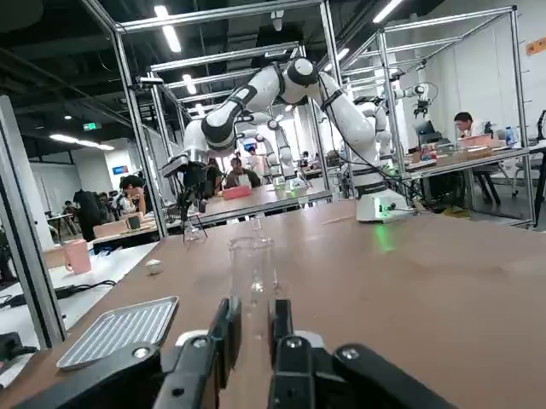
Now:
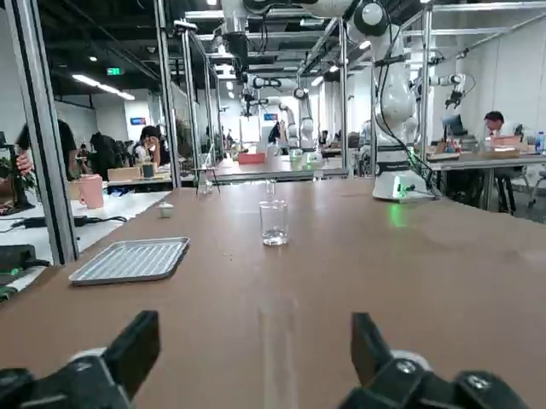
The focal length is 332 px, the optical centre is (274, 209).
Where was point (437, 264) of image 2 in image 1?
[424, 290]
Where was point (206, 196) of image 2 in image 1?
[194, 242]
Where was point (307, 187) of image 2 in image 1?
[294, 217]
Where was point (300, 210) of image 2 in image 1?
[287, 247]
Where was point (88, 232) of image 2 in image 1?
[77, 302]
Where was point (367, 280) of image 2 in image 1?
[357, 320]
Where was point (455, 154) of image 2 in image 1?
[432, 160]
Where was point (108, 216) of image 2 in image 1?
[96, 280]
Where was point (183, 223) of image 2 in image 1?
[172, 279]
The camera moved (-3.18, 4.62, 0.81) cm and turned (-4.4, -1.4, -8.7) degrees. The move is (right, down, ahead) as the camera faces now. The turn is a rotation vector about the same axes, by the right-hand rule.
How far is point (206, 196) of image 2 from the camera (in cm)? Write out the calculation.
Match in image 1: (194, 242)
Lens distortion: small
Without the rotation = (194, 242) rotated by (4.4, 1.4, 8.7) degrees = (201, 205)
Disparity in y = 205 - 196 = 9 px, too small to triangulate
Depth ≈ 158.5 cm
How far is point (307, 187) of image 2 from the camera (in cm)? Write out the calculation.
Match in image 1: (294, 217)
Lens distortion: small
Without the rotation = (294, 217) rotated by (4.4, 1.4, 8.7) degrees = (303, 195)
Disparity in y = 195 - 187 = 8 px, too small to triangulate
Depth ≈ 169.0 cm
